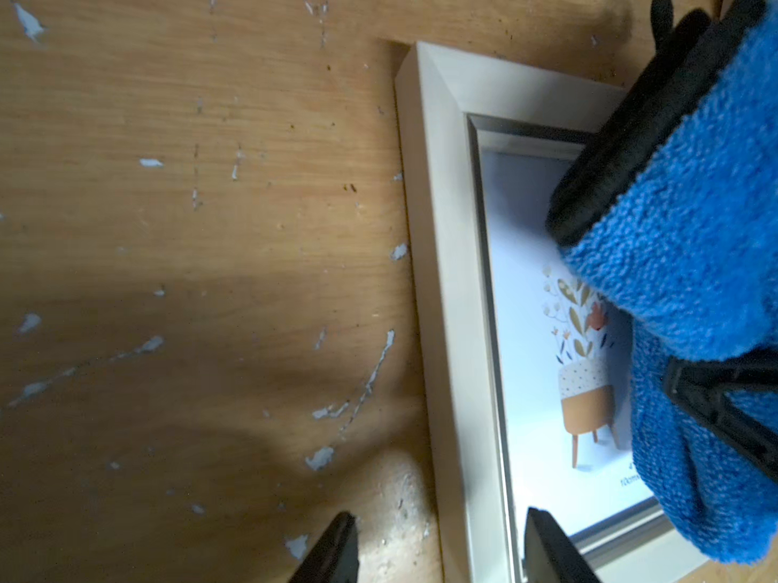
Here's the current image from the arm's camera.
(1) In the wrist image, what vertical offset does the blue cloth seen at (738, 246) have from the end effector's pointing axis? Answer in cm. Answer in JSON. Count up as positive.
Solution: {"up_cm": 6.4}
(2) Say whether the arm needs to shift left or right to align with the blue cloth. Answer in JSON.
Solution: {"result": "right"}
(3) Along the approach direction, how far is the blue cloth past the fingertips? Answer in cm. Answer in JSON.
Solution: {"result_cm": 2.3}
